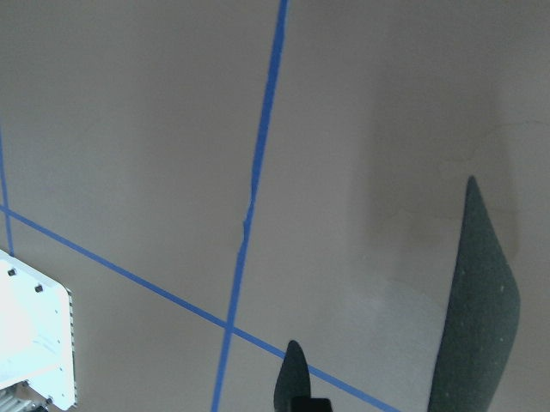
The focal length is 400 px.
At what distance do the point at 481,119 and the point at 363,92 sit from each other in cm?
9.0

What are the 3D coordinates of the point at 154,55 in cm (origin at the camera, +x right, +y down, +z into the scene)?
(-12.1, -14.9, 39.5)

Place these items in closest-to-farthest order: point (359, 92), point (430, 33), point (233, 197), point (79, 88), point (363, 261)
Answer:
point (430, 33)
point (359, 92)
point (363, 261)
point (233, 197)
point (79, 88)

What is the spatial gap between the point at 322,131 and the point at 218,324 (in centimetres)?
26.8

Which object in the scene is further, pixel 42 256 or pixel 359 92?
pixel 42 256

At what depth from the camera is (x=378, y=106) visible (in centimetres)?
31.9

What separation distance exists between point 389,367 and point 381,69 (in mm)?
282

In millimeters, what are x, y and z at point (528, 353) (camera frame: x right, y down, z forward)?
(212, 124, 329)

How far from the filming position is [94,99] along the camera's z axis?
1.476 feet

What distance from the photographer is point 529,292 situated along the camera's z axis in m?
0.314

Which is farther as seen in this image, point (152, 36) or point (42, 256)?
point (42, 256)

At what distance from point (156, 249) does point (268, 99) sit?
0.239 metres

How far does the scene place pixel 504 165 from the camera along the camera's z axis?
0.963ft

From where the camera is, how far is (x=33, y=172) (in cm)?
53.9

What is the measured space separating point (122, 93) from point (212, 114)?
0.382ft

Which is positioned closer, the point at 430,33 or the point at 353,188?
the point at 430,33

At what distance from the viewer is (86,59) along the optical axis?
0.436 meters

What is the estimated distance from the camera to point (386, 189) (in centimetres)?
33.8

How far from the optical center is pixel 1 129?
1.775 ft

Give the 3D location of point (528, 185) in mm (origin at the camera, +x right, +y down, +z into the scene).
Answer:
(186, -14, 291)

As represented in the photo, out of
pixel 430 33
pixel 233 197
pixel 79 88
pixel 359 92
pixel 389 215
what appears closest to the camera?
pixel 430 33

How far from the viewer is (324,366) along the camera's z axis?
0.427 meters

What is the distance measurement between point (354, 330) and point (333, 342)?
0.029m
